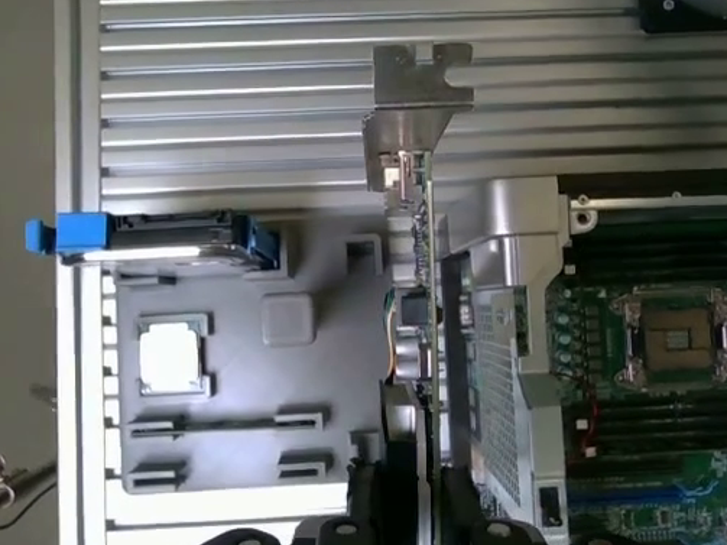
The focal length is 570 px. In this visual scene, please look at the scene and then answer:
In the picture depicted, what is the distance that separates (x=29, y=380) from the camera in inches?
49.74

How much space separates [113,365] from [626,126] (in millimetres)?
463

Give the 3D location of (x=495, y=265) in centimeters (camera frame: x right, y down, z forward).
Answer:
(7.4, -0.4, 32.2)

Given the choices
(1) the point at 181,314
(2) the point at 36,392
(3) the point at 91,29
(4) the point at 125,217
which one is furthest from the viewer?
(2) the point at 36,392

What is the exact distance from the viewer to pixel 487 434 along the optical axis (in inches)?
14.83

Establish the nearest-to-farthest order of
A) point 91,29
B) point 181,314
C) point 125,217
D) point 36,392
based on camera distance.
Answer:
point 125,217
point 181,314
point 91,29
point 36,392

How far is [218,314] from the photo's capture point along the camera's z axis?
1.465 ft

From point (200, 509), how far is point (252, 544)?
0.39m

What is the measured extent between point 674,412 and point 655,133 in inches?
8.97

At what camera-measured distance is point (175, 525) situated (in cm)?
44.2

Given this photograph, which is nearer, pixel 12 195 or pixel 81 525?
pixel 81 525

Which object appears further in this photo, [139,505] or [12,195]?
[12,195]

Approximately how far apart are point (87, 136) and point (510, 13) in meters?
0.37

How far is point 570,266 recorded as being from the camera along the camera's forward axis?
424mm

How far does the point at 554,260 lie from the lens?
0.30 meters

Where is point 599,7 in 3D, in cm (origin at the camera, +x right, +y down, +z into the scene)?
(20.0, -22.5, 47.8)

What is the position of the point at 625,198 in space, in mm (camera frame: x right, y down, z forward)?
(136, -38, 294)

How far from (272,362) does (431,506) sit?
0.32 metres

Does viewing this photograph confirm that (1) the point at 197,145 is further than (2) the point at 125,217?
Yes

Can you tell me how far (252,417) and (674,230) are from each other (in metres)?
0.36

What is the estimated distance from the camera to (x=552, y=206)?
291 mm

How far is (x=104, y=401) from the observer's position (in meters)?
0.45

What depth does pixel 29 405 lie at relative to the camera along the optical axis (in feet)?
4.13
